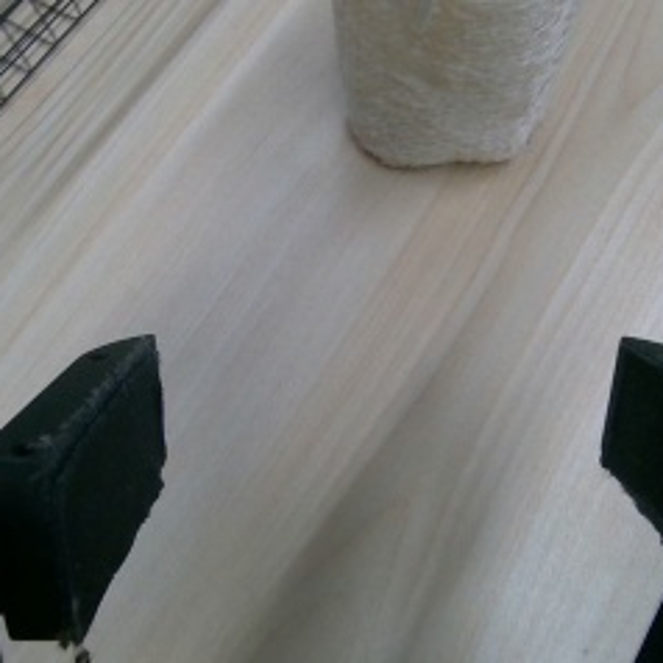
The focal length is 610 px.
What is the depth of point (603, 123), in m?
0.191
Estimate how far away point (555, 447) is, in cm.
16.4
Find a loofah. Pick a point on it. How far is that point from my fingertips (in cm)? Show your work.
Where the fingertips would meet: at (383, 374), depth ~ 11.4 cm
Loofah: at (447, 62), depth ~ 14.0 cm
Forward = object depth - fingertip depth = 14.0 - 11.4 = 2.6 cm
Right of the fingertips ~ 1.7 cm
Down from the fingertips ~ -7.1 cm
Straight-line distance = sqrt(forward**2 + right**2 + down**2) = sqrt(2.6**2 + 1.7**2 + (-7.1)**2) = 7.7 cm
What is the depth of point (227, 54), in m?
0.204
